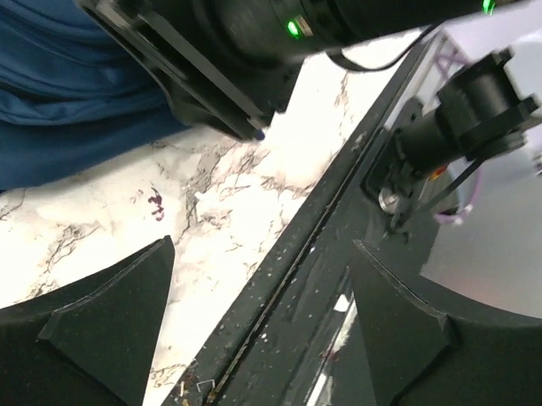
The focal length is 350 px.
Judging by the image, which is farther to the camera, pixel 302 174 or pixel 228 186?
pixel 302 174

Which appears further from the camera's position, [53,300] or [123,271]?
[123,271]

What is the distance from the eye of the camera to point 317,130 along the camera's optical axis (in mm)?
365

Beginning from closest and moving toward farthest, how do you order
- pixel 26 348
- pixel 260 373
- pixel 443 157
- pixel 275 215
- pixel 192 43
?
pixel 26 348 → pixel 192 43 → pixel 260 373 → pixel 275 215 → pixel 443 157

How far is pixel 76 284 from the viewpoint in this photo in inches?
3.79

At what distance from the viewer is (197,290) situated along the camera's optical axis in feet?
0.82

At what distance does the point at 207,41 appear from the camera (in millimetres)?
139

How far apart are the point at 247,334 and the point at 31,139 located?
0.19m

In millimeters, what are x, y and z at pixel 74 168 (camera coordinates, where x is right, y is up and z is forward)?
(-120, 21, 212)

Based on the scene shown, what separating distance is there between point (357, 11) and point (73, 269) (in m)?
0.21

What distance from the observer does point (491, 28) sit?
543 mm

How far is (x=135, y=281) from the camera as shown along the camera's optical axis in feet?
0.36

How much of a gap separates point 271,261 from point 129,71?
0.568 ft

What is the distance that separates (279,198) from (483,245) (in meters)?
0.30

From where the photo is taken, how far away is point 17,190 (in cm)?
21.5

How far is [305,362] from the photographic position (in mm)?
271

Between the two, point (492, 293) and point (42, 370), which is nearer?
point (42, 370)

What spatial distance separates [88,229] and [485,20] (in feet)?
2.09

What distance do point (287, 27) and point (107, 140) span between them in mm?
146

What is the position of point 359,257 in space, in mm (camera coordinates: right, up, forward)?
(34, -21, 131)

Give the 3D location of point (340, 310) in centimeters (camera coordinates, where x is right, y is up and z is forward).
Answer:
(6.1, -9.5, 30.3)

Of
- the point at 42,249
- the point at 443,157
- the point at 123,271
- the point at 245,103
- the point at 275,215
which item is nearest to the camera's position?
the point at 123,271

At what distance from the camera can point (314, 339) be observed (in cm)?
28.2
